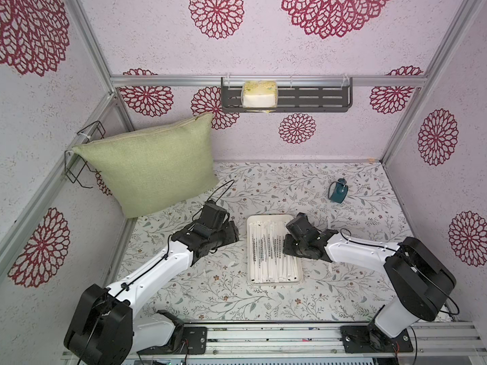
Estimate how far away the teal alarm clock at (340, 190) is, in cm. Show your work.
Real size ≈ 10.3 cm
Endpoints: (336, 202), (344, 178)
Size in the image = √((344 - 336)² + (202 - 178)²) = 25 px
Focal length ≈ 250 px
Distance = focal length · real size / size in the image = 250 · 10.3 / 25 = 103.0 cm
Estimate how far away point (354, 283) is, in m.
0.868
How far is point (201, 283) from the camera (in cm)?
86.8
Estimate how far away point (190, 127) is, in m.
0.846
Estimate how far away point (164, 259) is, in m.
0.527
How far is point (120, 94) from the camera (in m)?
0.994
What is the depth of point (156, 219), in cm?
103.5
